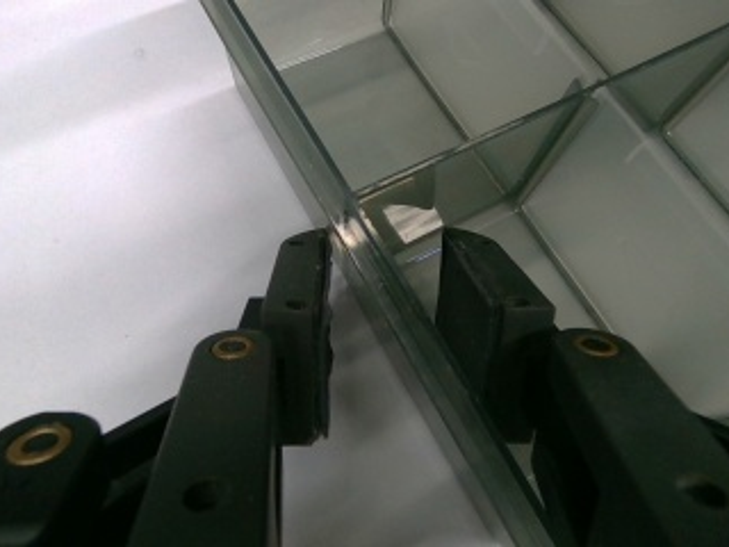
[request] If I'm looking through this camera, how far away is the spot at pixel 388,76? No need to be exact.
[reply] 14 cm from the camera.
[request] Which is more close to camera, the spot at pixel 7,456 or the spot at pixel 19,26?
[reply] The spot at pixel 7,456, I think.
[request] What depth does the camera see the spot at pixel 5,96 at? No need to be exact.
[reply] Roughly 13 cm.
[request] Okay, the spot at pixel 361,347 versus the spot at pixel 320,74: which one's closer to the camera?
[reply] The spot at pixel 361,347 sits closer.
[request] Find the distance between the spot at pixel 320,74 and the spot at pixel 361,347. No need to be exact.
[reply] About 8 cm apart.
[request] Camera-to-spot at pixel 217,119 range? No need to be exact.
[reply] 13 cm or so.
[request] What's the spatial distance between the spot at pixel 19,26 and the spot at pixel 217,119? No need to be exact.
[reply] I get 7 cm.
